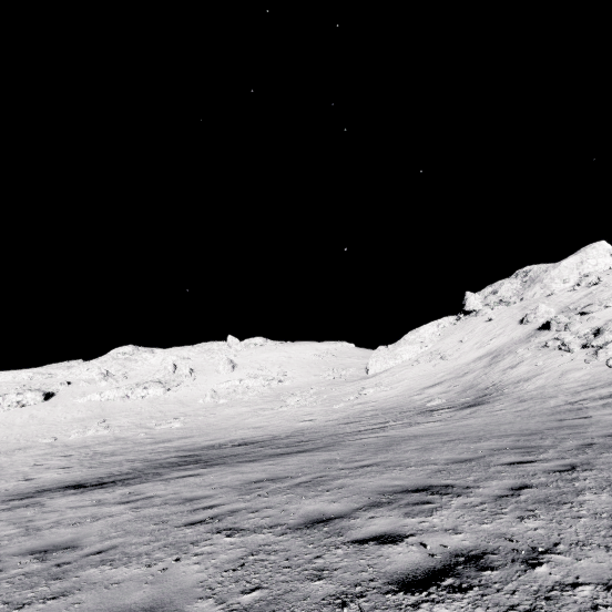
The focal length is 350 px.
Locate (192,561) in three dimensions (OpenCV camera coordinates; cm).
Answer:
(-126, 286, 390)

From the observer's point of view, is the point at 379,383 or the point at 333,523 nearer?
the point at 333,523

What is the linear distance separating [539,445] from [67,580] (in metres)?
9.05

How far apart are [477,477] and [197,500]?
18.1 ft

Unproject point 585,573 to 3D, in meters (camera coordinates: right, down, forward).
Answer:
(2.02, 1.94, 2.39)

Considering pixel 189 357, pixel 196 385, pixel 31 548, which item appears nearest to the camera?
pixel 31 548

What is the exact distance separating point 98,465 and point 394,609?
24376 millimetres

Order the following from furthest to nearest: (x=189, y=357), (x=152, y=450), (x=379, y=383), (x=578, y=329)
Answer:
(x=189, y=357) > (x=379, y=383) > (x=578, y=329) > (x=152, y=450)

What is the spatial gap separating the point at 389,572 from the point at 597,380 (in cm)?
2193

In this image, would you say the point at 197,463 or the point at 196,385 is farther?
the point at 196,385

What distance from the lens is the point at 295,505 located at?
18.2ft

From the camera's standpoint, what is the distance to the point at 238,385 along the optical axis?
49168 mm

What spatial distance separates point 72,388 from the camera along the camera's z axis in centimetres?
5352

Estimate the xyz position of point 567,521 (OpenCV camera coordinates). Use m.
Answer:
(2.59, 2.15, 3.31)

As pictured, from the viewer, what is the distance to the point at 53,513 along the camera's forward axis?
884 centimetres

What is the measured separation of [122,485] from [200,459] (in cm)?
500

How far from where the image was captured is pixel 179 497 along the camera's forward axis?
8087 mm

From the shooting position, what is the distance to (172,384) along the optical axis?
5225 centimetres

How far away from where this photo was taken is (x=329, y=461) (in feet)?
32.4

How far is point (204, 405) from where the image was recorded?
44.2m

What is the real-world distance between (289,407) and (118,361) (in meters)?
41.2

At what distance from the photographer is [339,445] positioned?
561 inches

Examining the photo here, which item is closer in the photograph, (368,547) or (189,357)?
(368,547)
